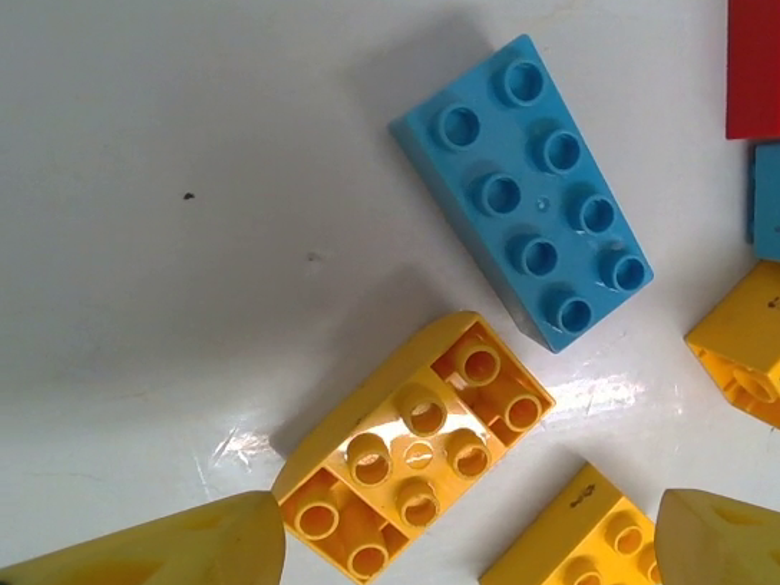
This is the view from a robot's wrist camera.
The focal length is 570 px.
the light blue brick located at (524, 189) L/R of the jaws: right
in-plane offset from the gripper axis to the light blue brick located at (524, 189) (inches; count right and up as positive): (0.5, 1.7)
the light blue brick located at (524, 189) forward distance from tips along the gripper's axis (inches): 2.0
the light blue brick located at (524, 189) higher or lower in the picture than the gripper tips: higher
